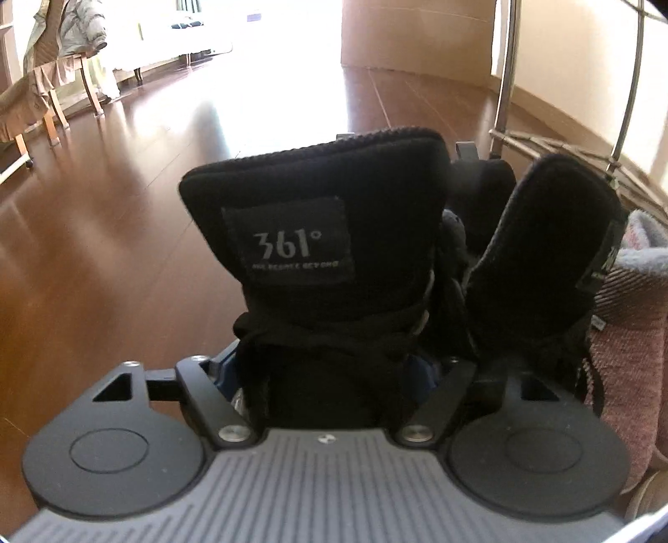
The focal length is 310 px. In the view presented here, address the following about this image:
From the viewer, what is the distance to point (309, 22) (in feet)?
9.62

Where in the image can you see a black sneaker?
(330, 251)

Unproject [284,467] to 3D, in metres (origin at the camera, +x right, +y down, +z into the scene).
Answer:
(-0.007, 0.035, 0.047)

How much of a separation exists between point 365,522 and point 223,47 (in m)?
4.37

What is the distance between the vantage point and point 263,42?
124.81 inches

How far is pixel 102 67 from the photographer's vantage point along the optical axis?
1273 mm

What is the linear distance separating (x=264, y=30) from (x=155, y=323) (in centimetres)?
423.2

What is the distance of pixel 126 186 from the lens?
49.3 cm

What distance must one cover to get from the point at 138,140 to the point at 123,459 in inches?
34.72

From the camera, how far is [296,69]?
4.292 feet

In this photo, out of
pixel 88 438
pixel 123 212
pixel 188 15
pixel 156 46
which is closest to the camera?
pixel 88 438

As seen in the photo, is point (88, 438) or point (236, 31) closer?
point (88, 438)

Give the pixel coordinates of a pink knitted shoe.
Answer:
(622, 334)

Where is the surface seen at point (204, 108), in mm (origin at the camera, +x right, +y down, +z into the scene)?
(-384, -504, 845)

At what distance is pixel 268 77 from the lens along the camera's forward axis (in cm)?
118.1

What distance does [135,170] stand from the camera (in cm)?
54.2

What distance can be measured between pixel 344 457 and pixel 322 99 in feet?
3.06

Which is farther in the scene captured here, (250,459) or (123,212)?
(123,212)

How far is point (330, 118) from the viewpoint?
2.251 ft
